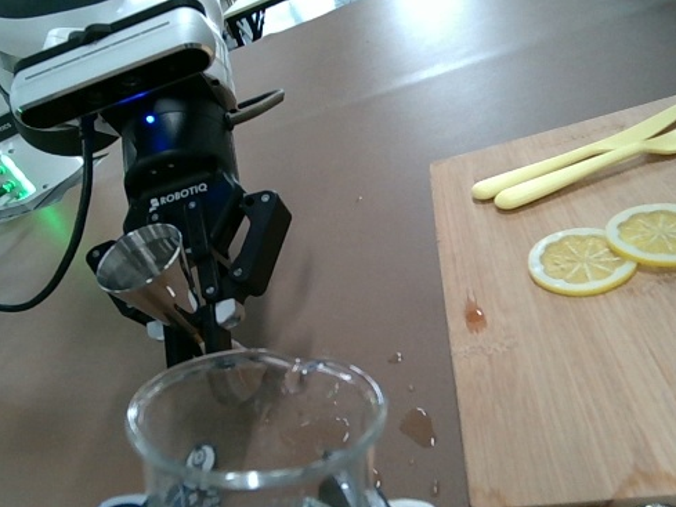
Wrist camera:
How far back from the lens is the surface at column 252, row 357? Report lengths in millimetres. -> about 160 mm
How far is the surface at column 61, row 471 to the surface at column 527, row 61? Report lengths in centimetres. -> about 64.5 cm
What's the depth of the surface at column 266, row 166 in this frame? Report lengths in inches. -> about 26.9 in
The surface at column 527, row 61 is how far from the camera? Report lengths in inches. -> about 26.1 in
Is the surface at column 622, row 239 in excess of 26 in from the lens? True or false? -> false
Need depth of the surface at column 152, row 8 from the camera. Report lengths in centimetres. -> about 31.0 cm
